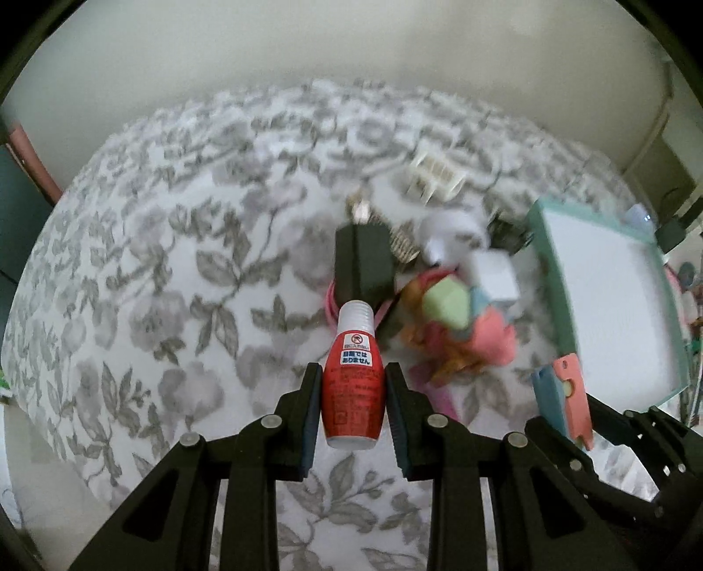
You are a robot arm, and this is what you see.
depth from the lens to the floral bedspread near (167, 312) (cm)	16.7
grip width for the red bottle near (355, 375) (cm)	2.5
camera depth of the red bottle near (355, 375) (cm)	10.1
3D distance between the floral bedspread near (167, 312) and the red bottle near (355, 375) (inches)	6.1
